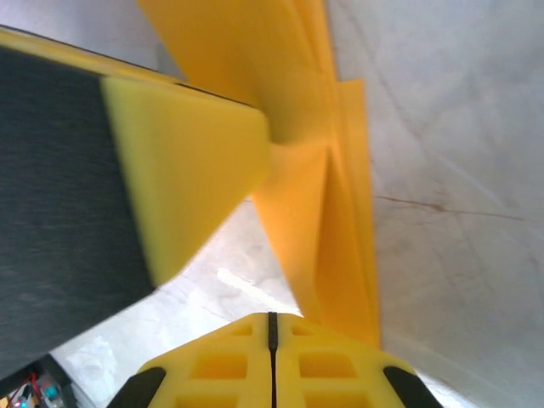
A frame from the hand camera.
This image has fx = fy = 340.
Less than 0.03 m from the camera: is that where the spot at pixel (x=515, y=277) is? Reply YES or NO.
NO
Less than 0.032 m from the camera: is that where the spot at pixel (x=225, y=185) is? Reply YES or NO.
NO
Less than 0.15 m from the camera: is that where the spot at pixel (x=414, y=77) is? Reply YES or NO.
YES
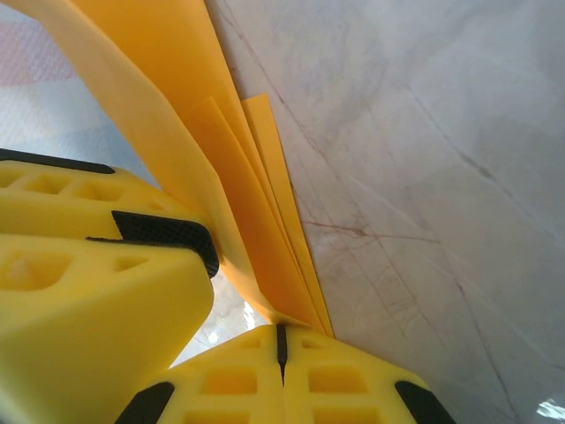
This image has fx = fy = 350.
Less than 0.032 m from the camera: is that where the spot at pixel (x=310, y=261) is? Reply YES or NO.
NO
Less than 0.13 m from the camera: is that where the spot at pixel (x=127, y=351) is? Reply YES or NO.
YES
Less than 0.03 m from the camera: is that where the spot at pixel (x=381, y=292) is? Reply YES or NO.
NO
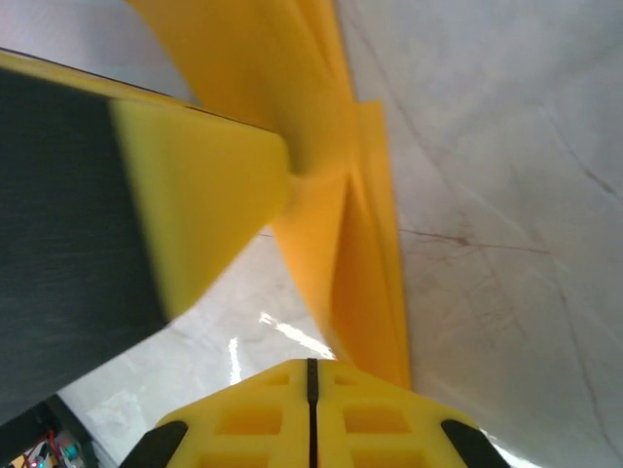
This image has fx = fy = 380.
Less than 0.04 m from the camera: is that where the spot at pixel (x=172, y=293) is? Reply YES or NO.
NO
Less than 0.15 m from the camera: is that where the spot at pixel (x=324, y=154) is? Reply YES or NO.
YES
Less than 0.046 m from the camera: is that where the spot at pixel (x=210, y=36) is? Reply YES or NO.
NO
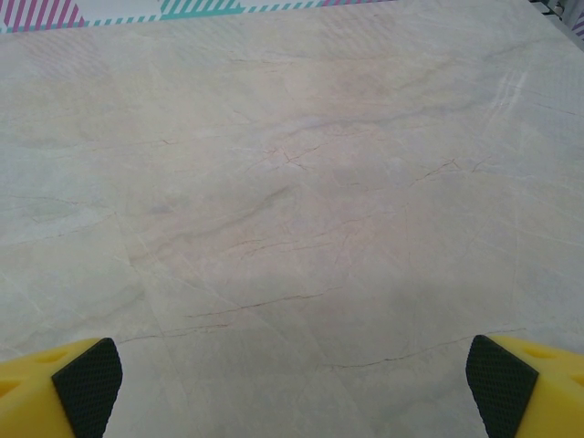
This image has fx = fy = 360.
Less than 0.6 m from the camera: is that where the spot at pixel (x=304, y=64) is? Reply YES or NO.
YES
Less than 0.1 m from the camera: is that where the spot at pixel (x=188, y=320) is? Reply YES or NO.
NO
Less than 0.1 m from the camera: is that where the spot at pixel (x=289, y=236) is? Reply YES or NO.
NO
